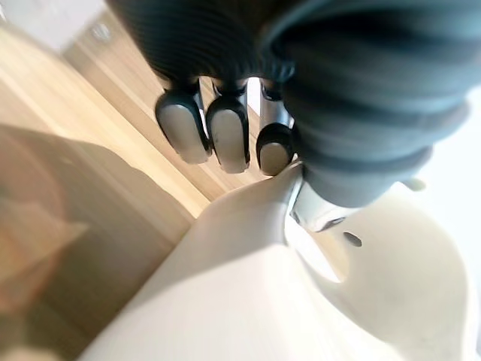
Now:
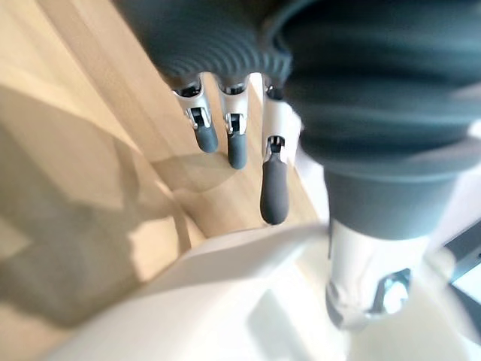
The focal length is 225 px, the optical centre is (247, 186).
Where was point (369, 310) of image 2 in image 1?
on the gripper
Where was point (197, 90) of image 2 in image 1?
on the gripper
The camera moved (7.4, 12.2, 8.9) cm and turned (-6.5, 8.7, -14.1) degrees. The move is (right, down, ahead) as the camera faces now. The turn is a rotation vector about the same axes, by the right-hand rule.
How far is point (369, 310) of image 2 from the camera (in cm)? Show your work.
Same point in image 1: it moves with the camera, so can't triangulate
Depth by eye: about 6.9 cm
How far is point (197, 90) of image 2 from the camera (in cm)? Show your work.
Same point in image 1: it moves with the camera, so can't triangulate
Depth by eye: about 11.0 cm
